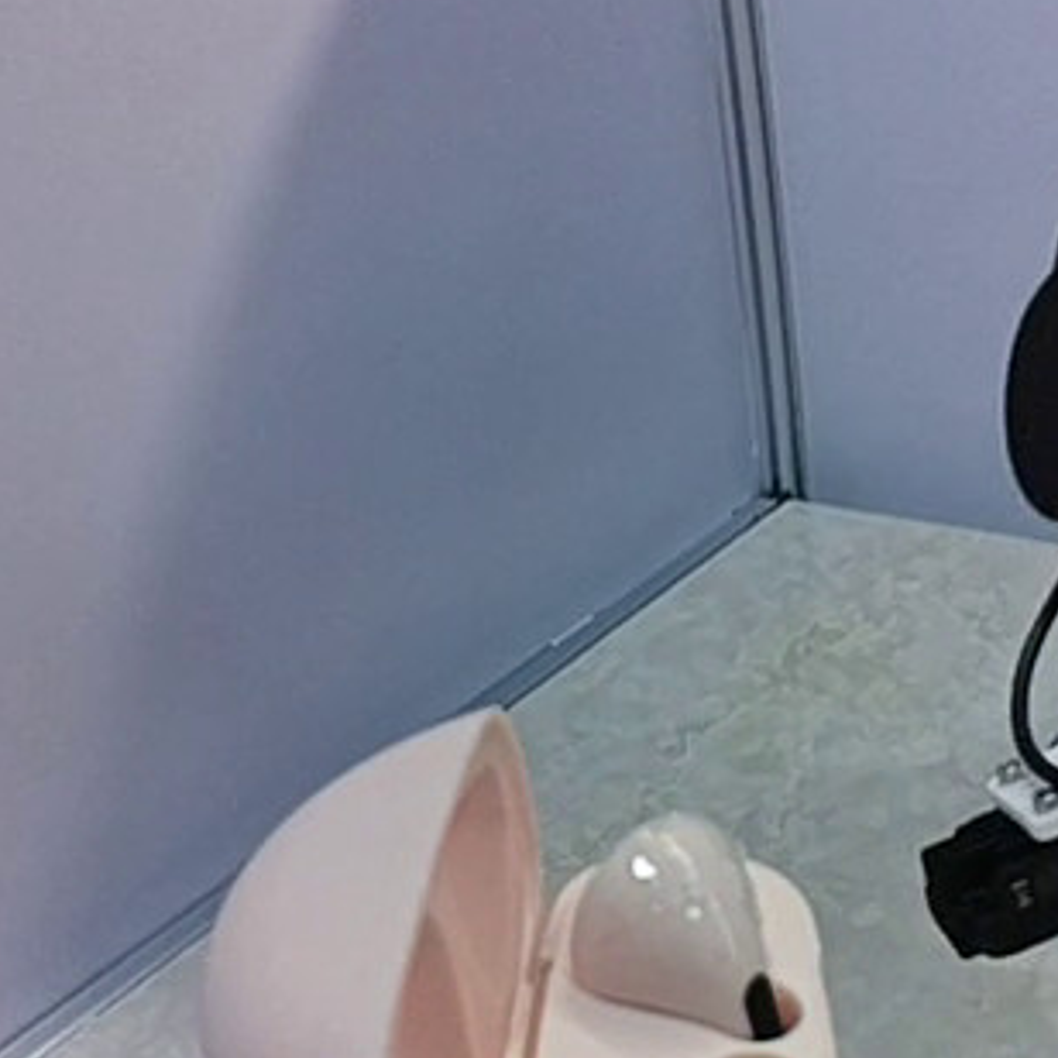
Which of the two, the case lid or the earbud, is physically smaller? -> The earbud
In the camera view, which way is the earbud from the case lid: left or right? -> Right
